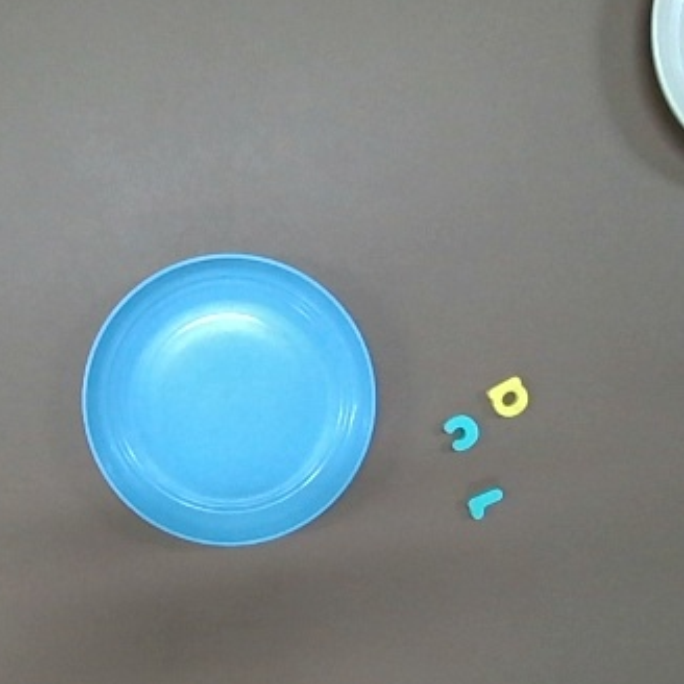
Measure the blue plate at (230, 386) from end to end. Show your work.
True size ≈ 19.8 cm
Endpoints: (229, 255), (229, 545)
Size in the image = 545 - 255 = 290 px
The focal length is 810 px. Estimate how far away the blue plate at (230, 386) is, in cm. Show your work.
Distance from the camera = focal length * true size / size in the image = 810 * 19.8 / 290 = 55.3 cm
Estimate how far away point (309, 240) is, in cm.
55.1
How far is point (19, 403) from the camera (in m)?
0.570
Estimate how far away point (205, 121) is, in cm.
53.7
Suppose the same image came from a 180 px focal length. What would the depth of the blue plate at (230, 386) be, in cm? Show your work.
Distance from the camera = focal length * true size / size in the image = 180 * 19.8 / 290 = 12.3 cm
